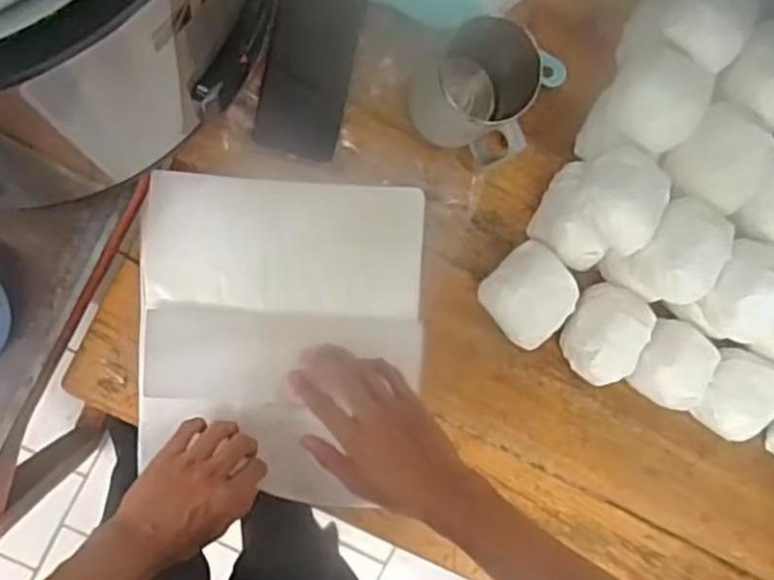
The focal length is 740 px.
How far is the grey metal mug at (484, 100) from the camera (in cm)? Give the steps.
Opposite edges: (481, 15), (481, 166)
Real size ~ 12.7 cm
Apparent size = 166 - 15 = 151 px
Distance from the camera = focal length * real size / apparent size = 740 * 12.7 / 151 = 62.2 cm
